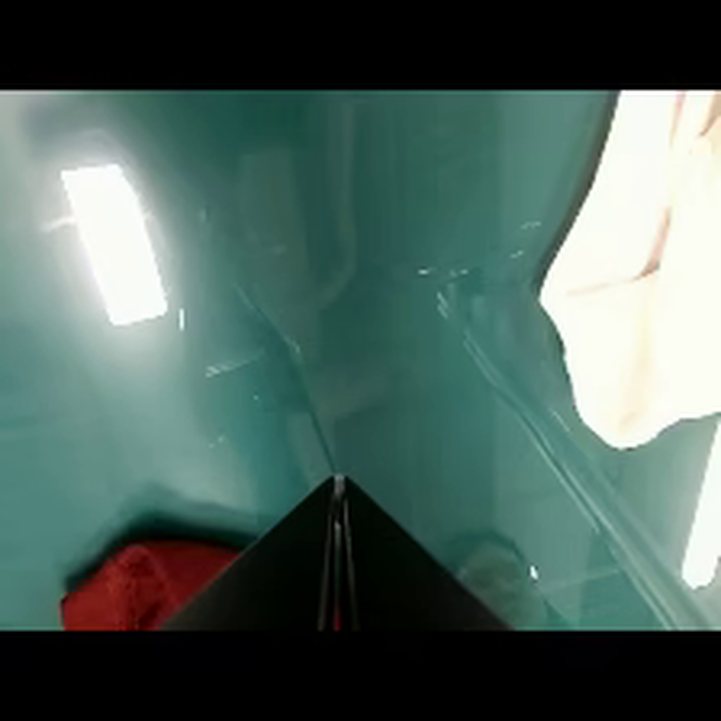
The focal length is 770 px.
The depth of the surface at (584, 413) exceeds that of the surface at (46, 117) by 11 cm.
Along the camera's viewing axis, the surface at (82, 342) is 26 cm out.
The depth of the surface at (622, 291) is 30 cm.
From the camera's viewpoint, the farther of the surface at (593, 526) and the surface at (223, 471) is the surface at (593, 526).
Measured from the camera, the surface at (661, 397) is 33 cm away.
